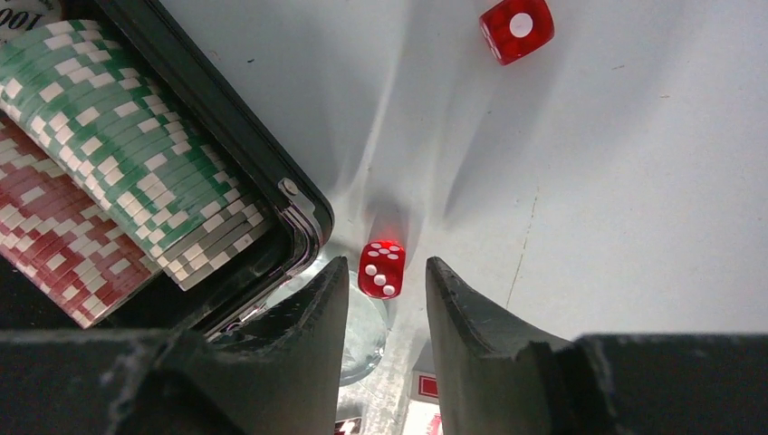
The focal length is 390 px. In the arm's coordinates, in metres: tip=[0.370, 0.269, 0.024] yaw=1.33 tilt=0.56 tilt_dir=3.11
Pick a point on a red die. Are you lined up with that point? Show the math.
Red die: pixel (382, 256)
Where the gripper would land: (387, 259)
Error right in the image: about -0.001 m
Error up in the image: about 0.001 m
Image right, in the arm's axes = (cos(yaw), sin(yaw)) = (cos(1.33), sin(1.33)) = (0.238, 0.971)
Image up, in the arm's axes = (-sin(yaw), cos(yaw)) = (-0.971, 0.238)
Move = error right * image right + error up * image up = -0.001 * (0.238, 0.971) + 0.001 * (-0.971, 0.238) = (-0.001, -0.001) m
Goal = tip + move = (0.370, 0.269) + (-0.001, -0.001) = (0.369, 0.268) m
Distance to move = sqrt((-0.001)^2 + (-0.001)^2) = 0.001 m
Lined up (within 0.02 m)? 0.001 < 0.02, so yes
